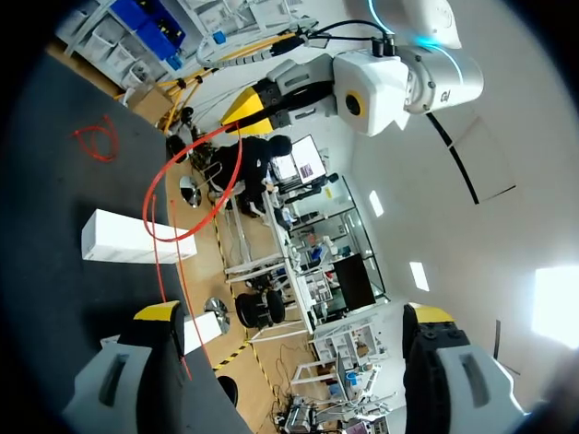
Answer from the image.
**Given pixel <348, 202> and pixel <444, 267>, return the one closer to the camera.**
pixel <444, 267>

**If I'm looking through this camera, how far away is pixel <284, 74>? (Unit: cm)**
15 centimetres

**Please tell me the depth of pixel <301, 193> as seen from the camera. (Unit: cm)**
367 centimetres

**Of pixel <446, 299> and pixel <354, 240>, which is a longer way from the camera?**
pixel <354, 240>

